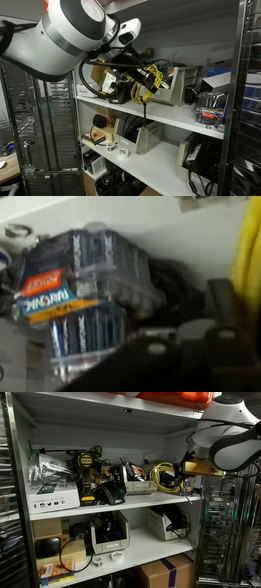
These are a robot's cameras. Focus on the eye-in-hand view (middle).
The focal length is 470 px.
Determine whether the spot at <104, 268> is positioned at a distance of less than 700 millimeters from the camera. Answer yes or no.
yes
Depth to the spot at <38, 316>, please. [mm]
About 330 millimeters from the camera.
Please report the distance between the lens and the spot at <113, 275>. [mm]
That's 320 millimeters.
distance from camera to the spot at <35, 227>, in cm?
About 33.4 centimeters.
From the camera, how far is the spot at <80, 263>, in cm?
Estimated at 31.9 centimeters.
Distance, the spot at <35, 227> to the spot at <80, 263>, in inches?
Roughly 1.7 inches in a straight line.
